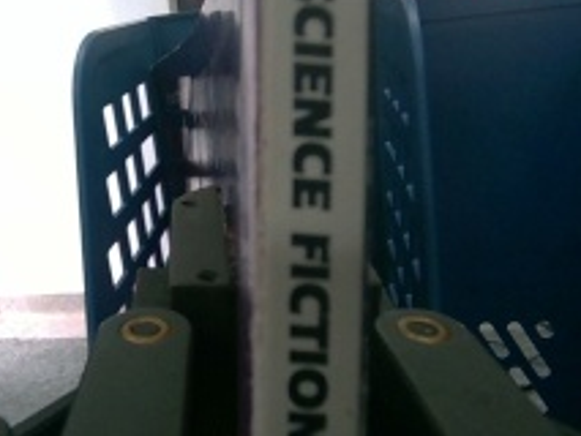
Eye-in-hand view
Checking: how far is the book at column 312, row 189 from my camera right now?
roughly 5.4 cm
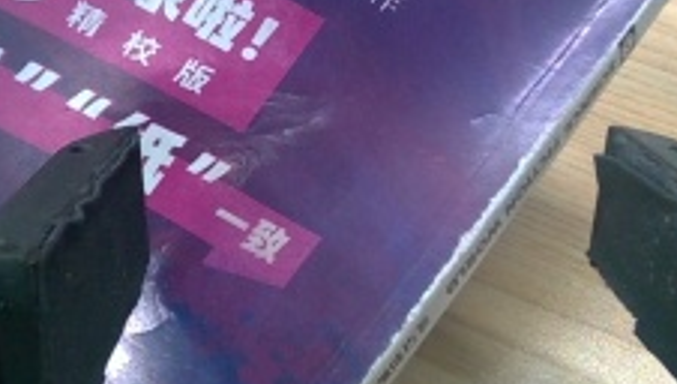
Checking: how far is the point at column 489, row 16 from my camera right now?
roughly 10.7 cm
